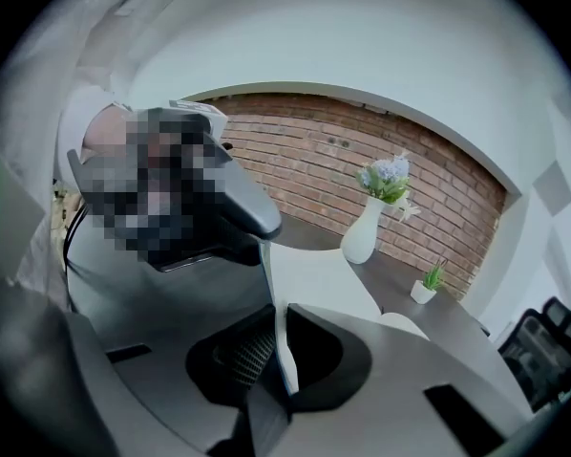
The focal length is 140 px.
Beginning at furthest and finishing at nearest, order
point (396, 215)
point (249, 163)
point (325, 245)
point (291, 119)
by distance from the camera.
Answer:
1. point (249, 163)
2. point (291, 119)
3. point (396, 215)
4. point (325, 245)

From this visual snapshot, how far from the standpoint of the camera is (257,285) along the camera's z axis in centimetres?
21.3

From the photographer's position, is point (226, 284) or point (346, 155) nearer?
point (226, 284)

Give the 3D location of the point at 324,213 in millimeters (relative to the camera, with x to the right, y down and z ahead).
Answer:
(199, -77, 728)

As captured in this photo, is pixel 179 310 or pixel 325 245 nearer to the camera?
pixel 179 310

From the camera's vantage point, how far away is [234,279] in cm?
20.9

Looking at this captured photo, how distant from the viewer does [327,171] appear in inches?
27.14

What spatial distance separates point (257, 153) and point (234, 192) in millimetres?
825

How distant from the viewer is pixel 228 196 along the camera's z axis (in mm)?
97

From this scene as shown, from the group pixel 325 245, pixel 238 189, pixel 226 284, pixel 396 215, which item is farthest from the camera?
pixel 396 215

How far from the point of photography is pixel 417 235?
1.896ft

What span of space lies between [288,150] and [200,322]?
813 millimetres

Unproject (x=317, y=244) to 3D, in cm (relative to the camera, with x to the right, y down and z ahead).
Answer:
(10.8, 5.3, 47.9)

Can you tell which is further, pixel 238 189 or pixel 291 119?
pixel 291 119

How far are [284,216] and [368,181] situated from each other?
1.432 feet

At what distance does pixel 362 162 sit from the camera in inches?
24.55

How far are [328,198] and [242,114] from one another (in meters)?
0.779

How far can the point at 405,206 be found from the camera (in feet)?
1.040

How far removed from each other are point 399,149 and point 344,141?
277 millimetres

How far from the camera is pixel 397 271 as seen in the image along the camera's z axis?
0.468 meters

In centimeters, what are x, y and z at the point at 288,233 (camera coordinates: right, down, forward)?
(1.1, 1.8, 49.6)

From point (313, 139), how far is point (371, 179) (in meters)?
0.481

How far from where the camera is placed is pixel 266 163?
2.582ft
